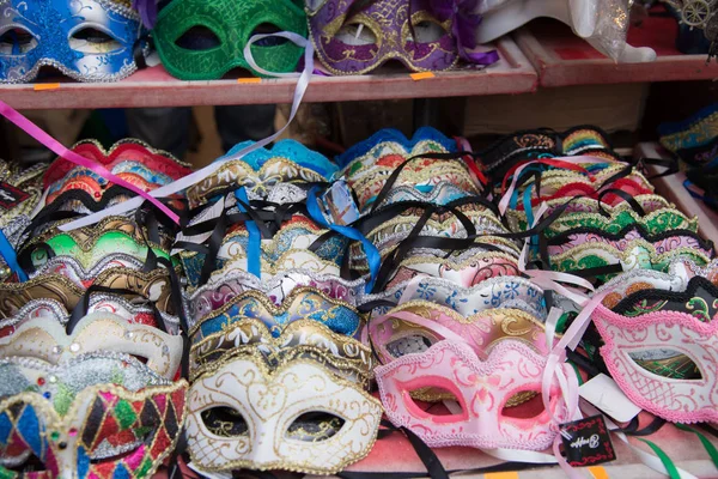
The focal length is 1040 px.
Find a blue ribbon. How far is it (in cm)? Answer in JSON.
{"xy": [347, 234], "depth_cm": 108.7}
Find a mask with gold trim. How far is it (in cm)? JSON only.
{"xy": [279, 418], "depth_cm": 93.8}
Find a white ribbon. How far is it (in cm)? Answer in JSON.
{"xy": [225, 158], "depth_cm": 116.3}
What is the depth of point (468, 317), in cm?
100.6
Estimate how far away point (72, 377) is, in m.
0.90
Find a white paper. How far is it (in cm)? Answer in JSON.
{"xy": [608, 398], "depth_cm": 103.5}
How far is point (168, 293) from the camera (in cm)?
106.2
